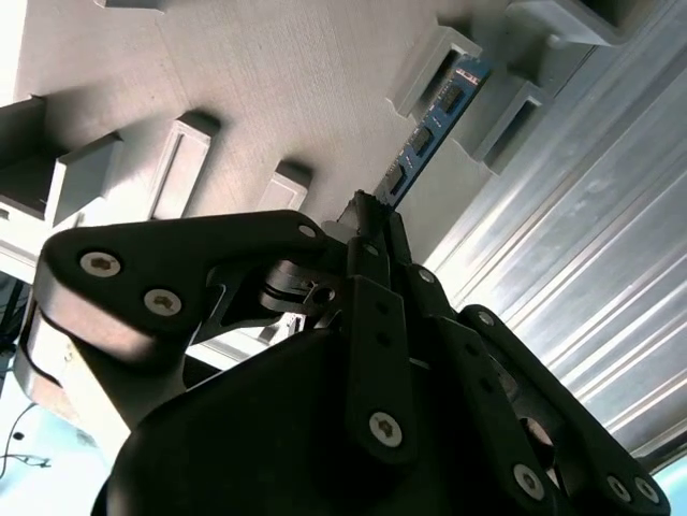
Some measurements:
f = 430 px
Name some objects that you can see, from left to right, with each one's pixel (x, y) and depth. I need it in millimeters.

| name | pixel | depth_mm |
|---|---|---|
| black cable | [43, 462] | 1529 |
| gray plastic holder | [508, 106] | 160 |

